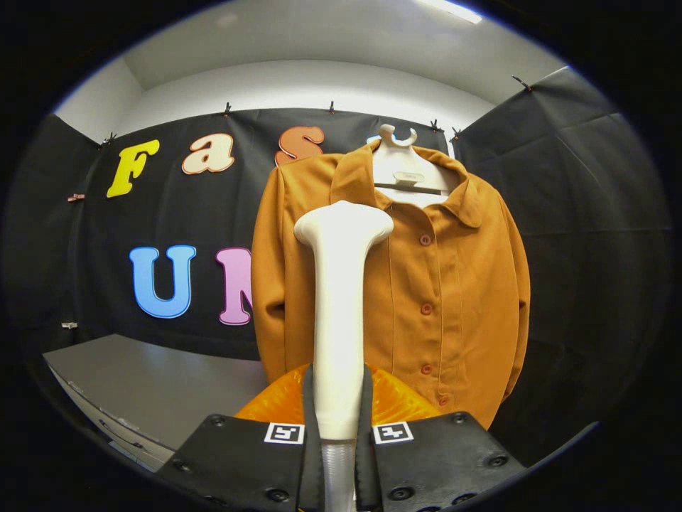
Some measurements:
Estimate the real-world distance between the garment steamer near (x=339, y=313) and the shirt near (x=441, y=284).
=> 19.5 cm
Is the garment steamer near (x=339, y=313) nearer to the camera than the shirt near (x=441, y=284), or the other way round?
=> the garment steamer
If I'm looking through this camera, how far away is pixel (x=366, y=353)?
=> 25.2 cm
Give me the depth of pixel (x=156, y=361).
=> 30.7 cm
